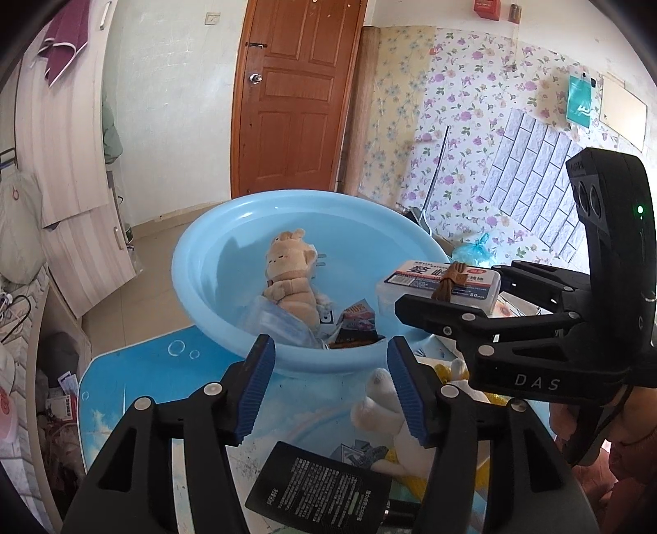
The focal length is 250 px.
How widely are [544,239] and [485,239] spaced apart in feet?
1.19

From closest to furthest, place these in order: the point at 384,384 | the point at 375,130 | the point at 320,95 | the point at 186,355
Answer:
the point at 384,384 → the point at 186,355 → the point at 320,95 → the point at 375,130

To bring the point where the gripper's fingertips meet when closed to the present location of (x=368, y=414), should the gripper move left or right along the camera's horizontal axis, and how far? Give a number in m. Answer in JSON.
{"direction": "right", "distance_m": 0.027}

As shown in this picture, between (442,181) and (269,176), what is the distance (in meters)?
1.12

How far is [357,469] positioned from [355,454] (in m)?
0.03

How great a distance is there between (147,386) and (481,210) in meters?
1.53

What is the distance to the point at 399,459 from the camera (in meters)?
0.13

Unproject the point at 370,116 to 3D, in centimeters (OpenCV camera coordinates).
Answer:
(29.1, -115.5, 156.0)

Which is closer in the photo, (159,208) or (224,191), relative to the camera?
(159,208)

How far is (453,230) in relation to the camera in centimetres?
139.9

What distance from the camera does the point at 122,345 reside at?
27.02 inches

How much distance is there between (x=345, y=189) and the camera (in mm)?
1887

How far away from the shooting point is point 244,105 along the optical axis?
3.817ft

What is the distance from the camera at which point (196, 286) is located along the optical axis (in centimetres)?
17.3

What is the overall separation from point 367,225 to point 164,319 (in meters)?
0.91

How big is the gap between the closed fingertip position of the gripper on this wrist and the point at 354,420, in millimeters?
76

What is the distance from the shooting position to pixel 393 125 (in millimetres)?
1460

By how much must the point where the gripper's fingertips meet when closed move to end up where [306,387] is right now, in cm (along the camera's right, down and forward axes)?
(-2.1, 6.2, 7.3)

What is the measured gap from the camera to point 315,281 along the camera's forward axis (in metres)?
0.31

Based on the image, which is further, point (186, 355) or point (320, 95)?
point (320, 95)

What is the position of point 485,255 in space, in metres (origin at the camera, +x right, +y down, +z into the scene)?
(0.825, -0.108, 1.157)

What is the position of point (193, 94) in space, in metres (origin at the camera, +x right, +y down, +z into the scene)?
(-0.728, -0.965, 0.939)

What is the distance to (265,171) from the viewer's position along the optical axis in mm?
1538

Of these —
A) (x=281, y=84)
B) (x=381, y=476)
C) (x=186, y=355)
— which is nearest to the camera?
(x=381, y=476)

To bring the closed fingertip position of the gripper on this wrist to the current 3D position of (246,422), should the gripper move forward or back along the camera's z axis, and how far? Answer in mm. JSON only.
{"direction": "back", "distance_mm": 61}

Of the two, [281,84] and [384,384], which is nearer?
[384,384]

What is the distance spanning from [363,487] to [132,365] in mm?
231
